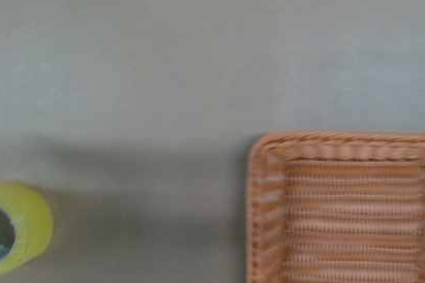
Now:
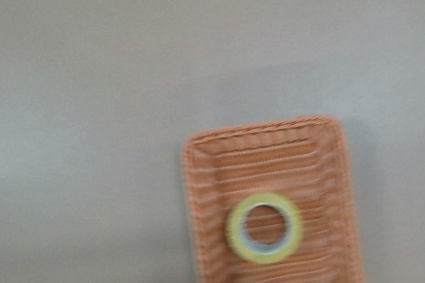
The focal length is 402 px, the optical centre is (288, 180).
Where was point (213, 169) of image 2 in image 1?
[285, 179]
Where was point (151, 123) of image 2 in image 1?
[210, 103]
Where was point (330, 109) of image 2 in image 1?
out of view
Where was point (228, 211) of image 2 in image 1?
[294, 234]
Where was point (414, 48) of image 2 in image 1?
out of view
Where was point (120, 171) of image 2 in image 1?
[159, 162]
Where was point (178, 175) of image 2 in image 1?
[235, 178]
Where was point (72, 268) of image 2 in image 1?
[83, 273]
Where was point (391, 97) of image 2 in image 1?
out of view
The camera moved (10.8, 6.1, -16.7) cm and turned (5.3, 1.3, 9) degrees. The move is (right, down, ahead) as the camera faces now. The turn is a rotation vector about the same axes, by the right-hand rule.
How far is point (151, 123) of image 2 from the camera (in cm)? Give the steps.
In image 1: (210, 103)
Lens distortion: small
Corrected for the turn = (210, 103) rotated by (-5.3, -1.3, -9) degrees = (193, 154)
Parallax in x = 193 - 151 = 42 px
Pixels from centre = 193 - 288 = -95 px
Depth = (focal length * move right - pixels from centre * move ahead) / parallax = (402 * 10.8 - (-95) * (-16.7)) / 42 = (4341.6 - 1586.5) / 42 = 2755.1 / 42 = 65.6 cm
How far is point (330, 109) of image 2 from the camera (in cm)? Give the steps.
In image 1: out of view, so can't triangulate
Estimated depth ≈ 64.5 cm
